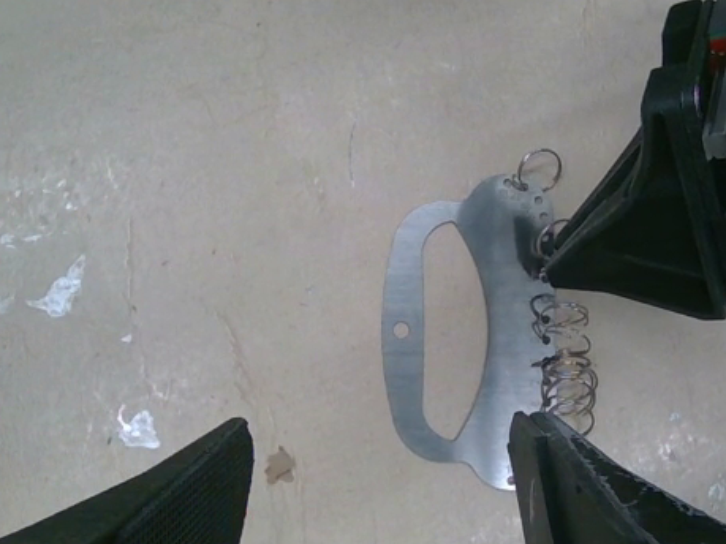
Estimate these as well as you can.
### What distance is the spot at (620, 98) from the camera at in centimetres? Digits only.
34.1

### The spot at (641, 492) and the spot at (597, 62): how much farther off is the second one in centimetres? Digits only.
24.7

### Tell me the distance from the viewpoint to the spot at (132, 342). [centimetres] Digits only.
31.3

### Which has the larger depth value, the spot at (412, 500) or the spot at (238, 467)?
spot at (412, 500)

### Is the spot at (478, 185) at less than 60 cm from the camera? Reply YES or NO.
YES.

